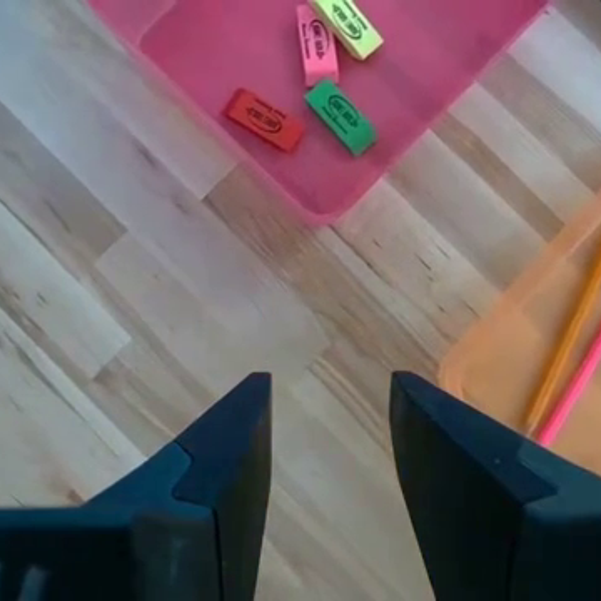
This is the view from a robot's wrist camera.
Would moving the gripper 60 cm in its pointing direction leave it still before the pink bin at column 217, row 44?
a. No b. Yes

a

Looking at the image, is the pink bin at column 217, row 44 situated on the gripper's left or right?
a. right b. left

b

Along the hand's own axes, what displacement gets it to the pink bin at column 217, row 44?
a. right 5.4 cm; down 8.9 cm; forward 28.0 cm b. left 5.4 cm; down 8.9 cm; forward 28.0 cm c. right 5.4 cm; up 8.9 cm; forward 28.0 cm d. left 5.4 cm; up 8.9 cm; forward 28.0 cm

d

